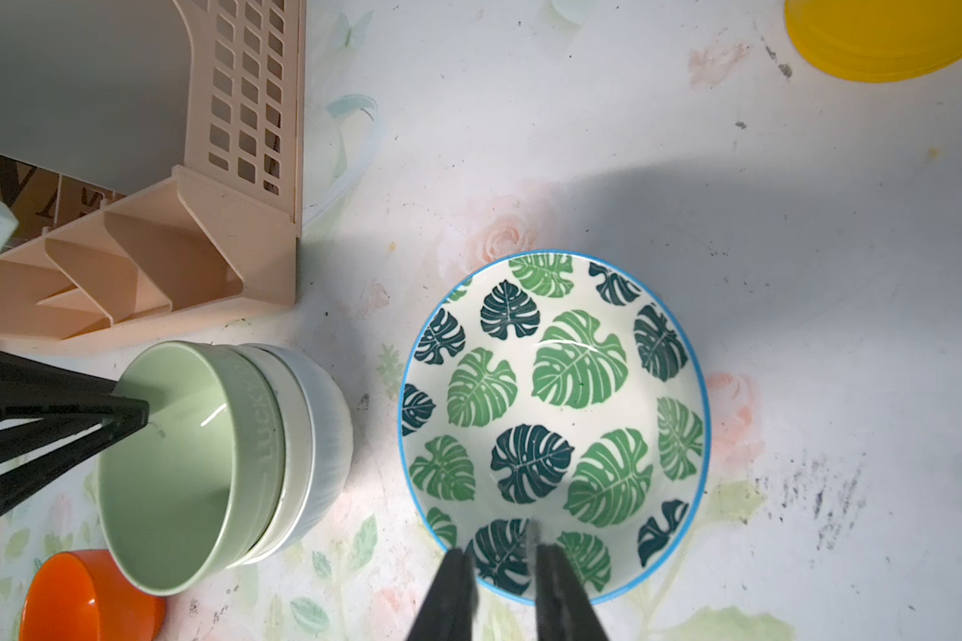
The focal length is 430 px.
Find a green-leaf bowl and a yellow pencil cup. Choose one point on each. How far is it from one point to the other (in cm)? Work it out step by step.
Green-leaf bowl: pixel (556, 413), depth ≈ 21.1 cm
Yellow pencil cup: pixel (894, 1), depth ≈ 17.3 cm
Gap in the image plane ≈ 20.9 cm
Depth gap = 21.1 - 17.3 = 3.8 cm
Total distance = sqrt(gap in the image plane^2 + depth gap^2) = sqrt(20.9^2 + 3.8^2) = 21.2 cm
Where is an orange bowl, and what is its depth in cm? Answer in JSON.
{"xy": [73, 618], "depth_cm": 35.1}
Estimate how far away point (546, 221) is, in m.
0.271
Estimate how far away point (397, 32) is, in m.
0.347
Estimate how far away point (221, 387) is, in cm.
20.5
